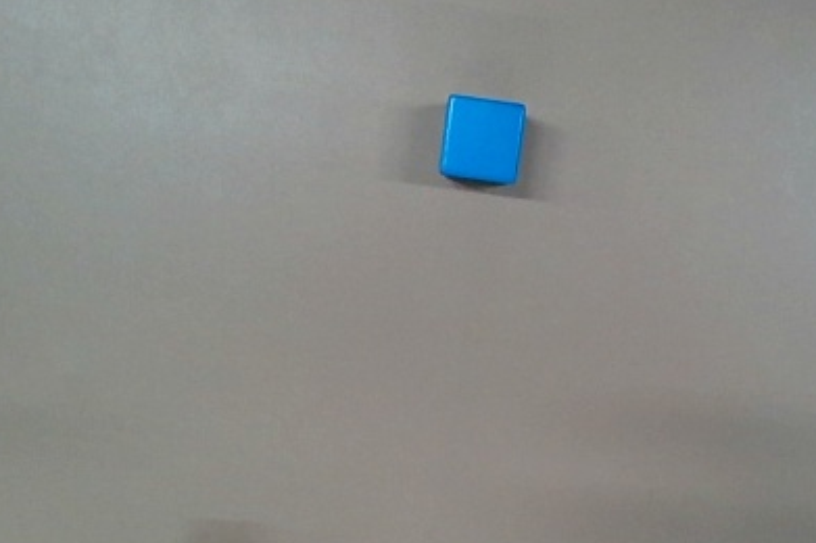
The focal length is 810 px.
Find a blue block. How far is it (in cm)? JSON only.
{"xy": [485, 128], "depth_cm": 50.6}
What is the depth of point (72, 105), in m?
0.548
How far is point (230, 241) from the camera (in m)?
0.565
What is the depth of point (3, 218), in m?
0.560
